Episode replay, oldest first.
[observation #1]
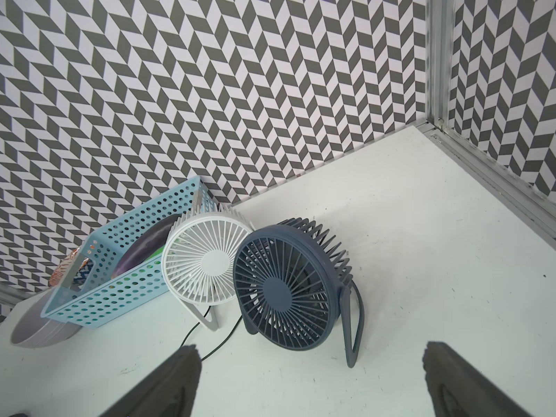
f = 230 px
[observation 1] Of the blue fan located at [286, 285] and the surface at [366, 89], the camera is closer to the blue fan located at [286, 285].
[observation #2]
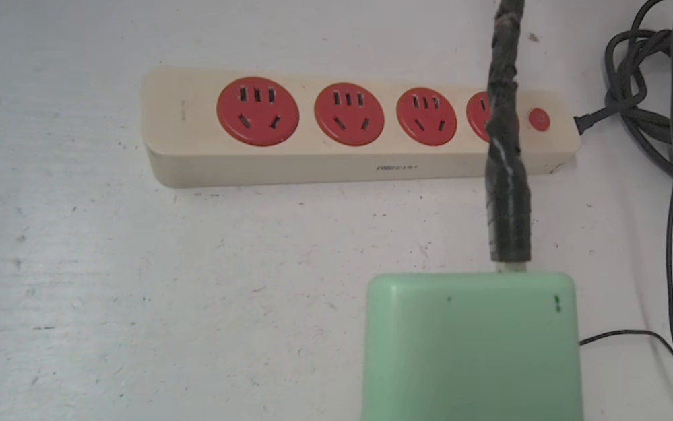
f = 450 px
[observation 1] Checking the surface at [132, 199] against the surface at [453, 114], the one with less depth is the surface at [453, 114].
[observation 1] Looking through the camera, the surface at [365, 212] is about 0.387 m away.
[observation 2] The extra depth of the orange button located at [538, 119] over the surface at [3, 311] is 0.066 m.
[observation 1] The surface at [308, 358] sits 0.270 m from the camera.
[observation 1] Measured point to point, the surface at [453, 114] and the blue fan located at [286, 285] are 0.510 m apart.
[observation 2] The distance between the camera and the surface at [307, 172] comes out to 0.256 m.
